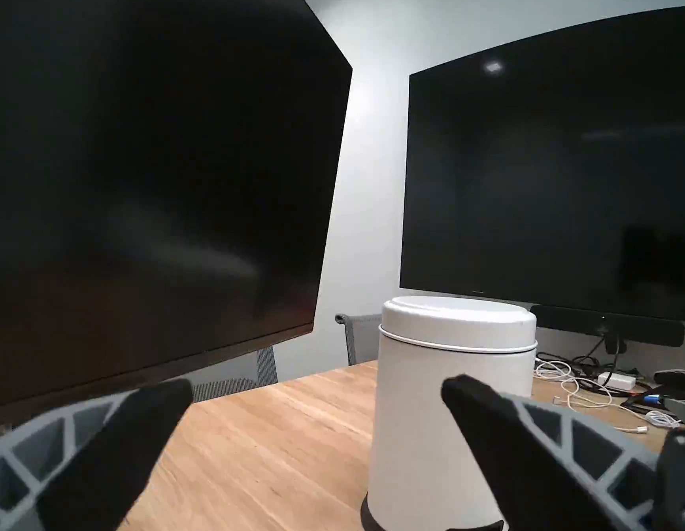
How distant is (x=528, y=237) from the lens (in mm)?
1326

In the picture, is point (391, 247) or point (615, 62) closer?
point (615, 62)

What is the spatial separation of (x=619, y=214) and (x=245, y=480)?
124.7cm

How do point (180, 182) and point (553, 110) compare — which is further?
point (553, 110)

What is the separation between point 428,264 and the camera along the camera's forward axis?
5.316 ft

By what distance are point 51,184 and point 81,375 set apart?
110mm

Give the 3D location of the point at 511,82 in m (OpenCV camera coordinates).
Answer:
(0.617, -0.669, 1.368)

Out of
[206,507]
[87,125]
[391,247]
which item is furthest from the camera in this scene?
[391,247]

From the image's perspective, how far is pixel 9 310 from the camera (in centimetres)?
16.0

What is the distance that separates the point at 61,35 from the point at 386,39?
215.3cm

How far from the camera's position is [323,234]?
0.512 metres

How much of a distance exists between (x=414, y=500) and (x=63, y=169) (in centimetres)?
41.3

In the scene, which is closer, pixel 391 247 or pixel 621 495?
pixel 621 495

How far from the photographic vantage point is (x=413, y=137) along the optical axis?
1.688 meters

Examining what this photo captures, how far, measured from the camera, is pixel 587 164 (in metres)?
1.186

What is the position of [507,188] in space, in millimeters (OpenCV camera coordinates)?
(595, -277, 1381)

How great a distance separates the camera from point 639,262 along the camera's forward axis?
1078mm

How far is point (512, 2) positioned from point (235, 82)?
172.1 cm

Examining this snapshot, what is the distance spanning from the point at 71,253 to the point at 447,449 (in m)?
0.352

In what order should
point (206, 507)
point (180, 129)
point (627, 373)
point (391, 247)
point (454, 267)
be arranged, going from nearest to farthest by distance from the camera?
point (180, 129) → point (206, 507) → point (627, 373) → point (454, 267) → point (391, 247)

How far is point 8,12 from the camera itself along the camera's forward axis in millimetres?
134

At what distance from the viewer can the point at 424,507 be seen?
366 millimetres

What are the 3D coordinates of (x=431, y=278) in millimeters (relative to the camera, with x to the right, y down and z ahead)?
(372, 51, 1607)
